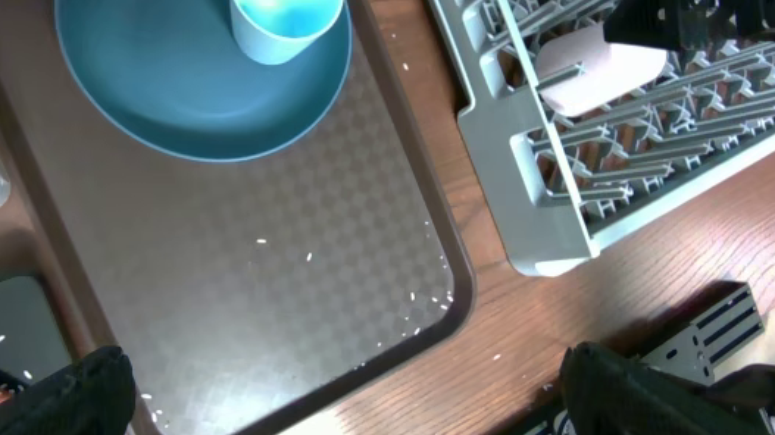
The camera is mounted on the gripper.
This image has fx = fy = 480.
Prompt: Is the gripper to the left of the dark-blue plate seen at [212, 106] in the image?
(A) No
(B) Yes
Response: A

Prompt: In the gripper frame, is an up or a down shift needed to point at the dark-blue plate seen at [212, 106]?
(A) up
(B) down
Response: B

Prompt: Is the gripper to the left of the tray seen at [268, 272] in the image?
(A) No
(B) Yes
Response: A

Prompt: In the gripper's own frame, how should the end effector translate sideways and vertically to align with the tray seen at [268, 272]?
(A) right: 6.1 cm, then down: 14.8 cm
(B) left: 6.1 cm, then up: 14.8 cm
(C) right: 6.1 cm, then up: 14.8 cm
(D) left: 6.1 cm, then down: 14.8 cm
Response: D

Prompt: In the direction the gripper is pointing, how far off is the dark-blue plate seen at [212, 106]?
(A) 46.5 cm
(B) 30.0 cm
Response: B

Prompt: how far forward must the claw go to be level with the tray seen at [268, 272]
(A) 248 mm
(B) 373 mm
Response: A

